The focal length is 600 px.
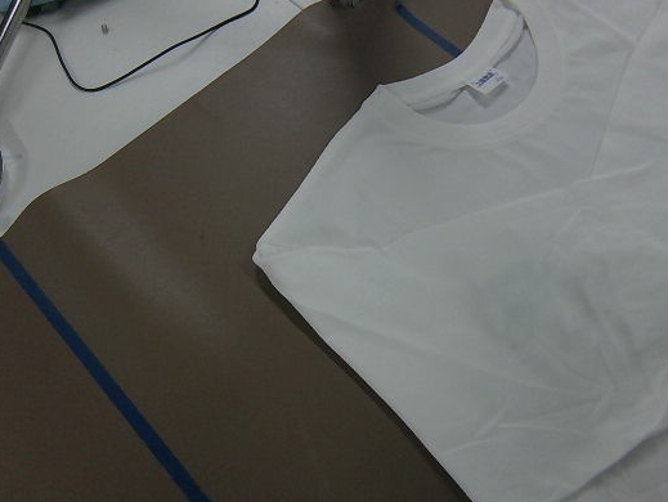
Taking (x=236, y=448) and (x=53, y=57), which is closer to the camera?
(x=236, y=448)

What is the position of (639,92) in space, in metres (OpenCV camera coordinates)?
(0.258, -0.135, 0.501)

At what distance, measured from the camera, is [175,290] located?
0.455 metres

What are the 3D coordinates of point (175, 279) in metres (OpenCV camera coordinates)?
(-0.120, 0.022, 0.459)

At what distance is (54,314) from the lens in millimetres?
454

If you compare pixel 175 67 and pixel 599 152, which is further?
pixel 175 67

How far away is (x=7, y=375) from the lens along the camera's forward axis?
43.6 cm

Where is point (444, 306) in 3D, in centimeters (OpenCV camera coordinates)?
(8.0, 4.1, 43.1)

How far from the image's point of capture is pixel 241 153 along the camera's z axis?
0.505 metres

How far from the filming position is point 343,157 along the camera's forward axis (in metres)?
0.496

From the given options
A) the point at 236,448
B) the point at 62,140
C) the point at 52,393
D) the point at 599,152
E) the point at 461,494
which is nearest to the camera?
the point at 461,494

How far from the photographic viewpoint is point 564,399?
39.2 cm

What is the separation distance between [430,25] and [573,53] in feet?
0.425

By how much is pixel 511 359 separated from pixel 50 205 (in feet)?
1.242

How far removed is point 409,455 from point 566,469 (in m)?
0.100

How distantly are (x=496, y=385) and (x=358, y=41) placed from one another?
33.0cm

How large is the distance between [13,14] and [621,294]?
67.9 centimetres

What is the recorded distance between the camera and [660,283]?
42.0 cm

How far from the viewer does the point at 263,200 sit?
0.484 metres

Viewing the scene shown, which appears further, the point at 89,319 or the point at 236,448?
the point at 89,319

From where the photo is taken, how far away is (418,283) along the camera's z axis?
441 mm

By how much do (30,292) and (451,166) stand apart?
13.46 inches

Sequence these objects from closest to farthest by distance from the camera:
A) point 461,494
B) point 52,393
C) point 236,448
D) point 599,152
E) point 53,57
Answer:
1. point 461,494
2. point 236,448
3. point 52,393
4. point 599,152
5. point 53,57
